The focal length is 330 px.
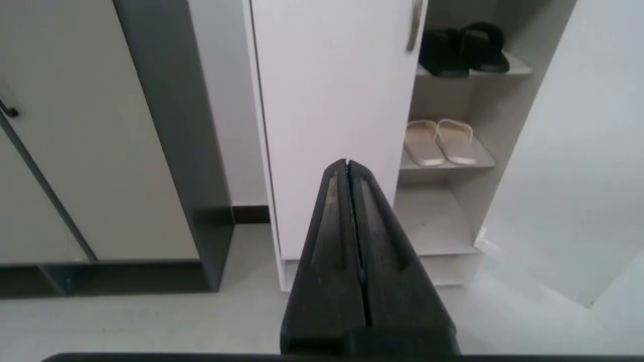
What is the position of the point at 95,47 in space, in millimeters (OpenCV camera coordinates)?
(-328, -199, 475)

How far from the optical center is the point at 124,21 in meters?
0.460

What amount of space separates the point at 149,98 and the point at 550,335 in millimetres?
974

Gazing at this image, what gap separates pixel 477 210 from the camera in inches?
29.30

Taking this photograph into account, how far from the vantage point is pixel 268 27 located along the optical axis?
0.452 metres

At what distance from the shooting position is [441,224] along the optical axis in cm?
81.1

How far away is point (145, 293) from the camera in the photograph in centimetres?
81.2

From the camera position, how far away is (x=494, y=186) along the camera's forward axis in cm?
67.3

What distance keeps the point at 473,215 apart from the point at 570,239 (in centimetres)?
19.7

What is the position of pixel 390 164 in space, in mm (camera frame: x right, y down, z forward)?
(124, -36, 586)

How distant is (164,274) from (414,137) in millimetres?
693

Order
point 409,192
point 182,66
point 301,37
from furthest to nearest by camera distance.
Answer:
point 409,192 → point 182,66 → point 301,37

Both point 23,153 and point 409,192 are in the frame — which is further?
point 409,192

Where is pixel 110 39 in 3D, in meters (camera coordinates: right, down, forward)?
(-0.302, -0.209, 0.470)

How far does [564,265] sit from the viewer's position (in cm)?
63.3

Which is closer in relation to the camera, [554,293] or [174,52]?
[174,52]

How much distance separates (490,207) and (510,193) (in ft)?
0.181

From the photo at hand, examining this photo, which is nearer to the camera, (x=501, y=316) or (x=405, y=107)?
(x=405, y=107)

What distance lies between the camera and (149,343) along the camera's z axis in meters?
0.726

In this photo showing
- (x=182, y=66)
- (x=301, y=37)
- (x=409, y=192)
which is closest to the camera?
(x=301, y=37)

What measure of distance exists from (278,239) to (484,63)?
1.651ft

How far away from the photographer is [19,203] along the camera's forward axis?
2.067 ft

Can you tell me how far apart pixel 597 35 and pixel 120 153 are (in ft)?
2.527
